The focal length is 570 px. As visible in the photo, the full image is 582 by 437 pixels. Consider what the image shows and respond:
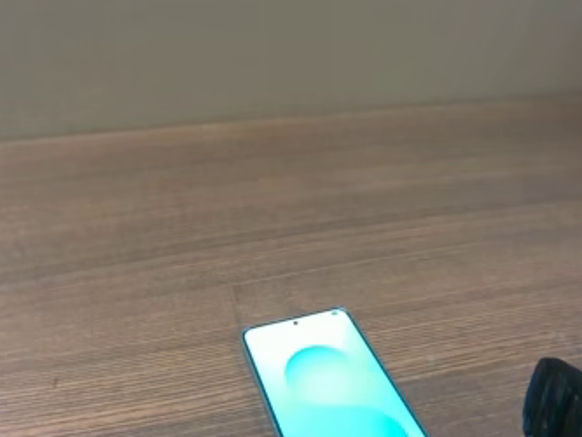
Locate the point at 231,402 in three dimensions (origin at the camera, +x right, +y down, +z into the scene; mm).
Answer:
(-32, 99, 309)

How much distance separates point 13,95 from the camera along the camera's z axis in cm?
55.1

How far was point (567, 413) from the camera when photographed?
0.288 feet

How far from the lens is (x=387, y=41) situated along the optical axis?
631mm

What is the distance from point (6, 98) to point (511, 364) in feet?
1.671

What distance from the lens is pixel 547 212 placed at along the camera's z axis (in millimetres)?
486

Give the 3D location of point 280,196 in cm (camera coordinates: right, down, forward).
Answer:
(-1.0, -1.9, 49.4)

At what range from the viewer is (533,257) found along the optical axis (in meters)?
0.432

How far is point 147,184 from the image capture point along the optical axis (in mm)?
504

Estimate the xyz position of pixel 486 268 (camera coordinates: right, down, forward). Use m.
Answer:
(0.140, 0.035, 0.417)

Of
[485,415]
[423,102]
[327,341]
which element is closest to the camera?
[485,415]

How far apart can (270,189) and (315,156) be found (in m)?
0.082

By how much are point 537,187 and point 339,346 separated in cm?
28.6

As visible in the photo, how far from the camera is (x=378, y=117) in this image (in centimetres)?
64.9

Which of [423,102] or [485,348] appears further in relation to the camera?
[423,102]

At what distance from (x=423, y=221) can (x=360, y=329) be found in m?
0.144

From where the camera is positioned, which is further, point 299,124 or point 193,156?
point 299,124

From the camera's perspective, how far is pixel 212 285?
15.35 inches

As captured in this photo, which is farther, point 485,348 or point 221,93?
point 221,93

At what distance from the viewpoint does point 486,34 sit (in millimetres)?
660

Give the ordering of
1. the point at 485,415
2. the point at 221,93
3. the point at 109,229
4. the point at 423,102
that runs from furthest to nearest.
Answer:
1. the point at 423,102
2. the point at 221,93
3. the point at 109,229
4. the point at 485,415

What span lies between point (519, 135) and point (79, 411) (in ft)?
1.692

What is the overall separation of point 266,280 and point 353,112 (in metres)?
0.320
